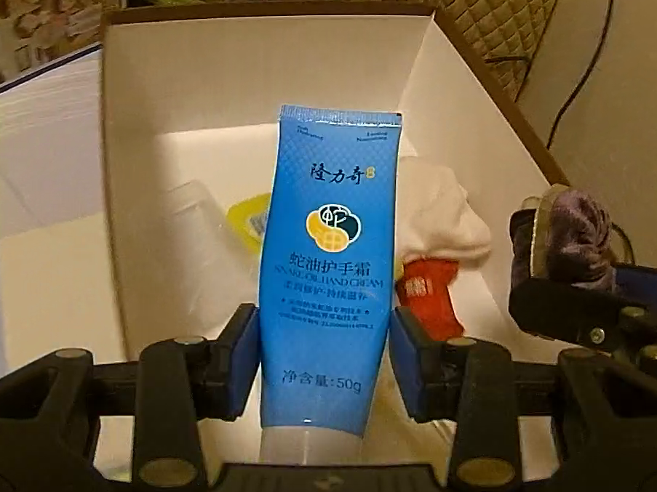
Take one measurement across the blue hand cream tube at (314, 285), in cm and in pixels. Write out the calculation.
True size ≈ 4.0 cm
Endpoints: (260, 283), (392, 289)
Size in the image = √((392 − 260)² + (289 − 283)²) = 132 px
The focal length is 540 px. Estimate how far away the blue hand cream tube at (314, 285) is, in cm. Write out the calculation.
Distance = focal length × true size / size in the image = 540 × 4.0 / 132 = 16.4 cm
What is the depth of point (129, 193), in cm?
37.0
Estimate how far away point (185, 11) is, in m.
0.333
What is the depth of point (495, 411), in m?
0.075
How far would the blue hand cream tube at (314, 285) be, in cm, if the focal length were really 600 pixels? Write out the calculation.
Distance = focal length × true size / size in the image = 600 × 4.0 / 132 = 18.2 cm
